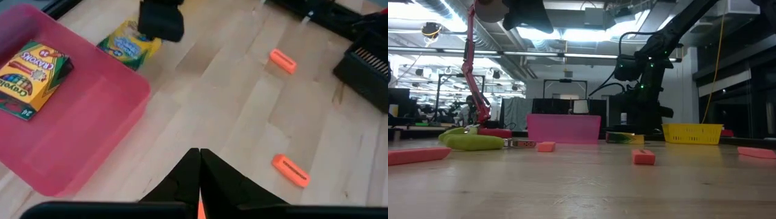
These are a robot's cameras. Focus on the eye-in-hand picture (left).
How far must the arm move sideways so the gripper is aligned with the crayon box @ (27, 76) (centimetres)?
Close to 23 cm left.

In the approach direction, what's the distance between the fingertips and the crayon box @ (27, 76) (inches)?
The crayon box @ (27, 76) is 9 in ahead.

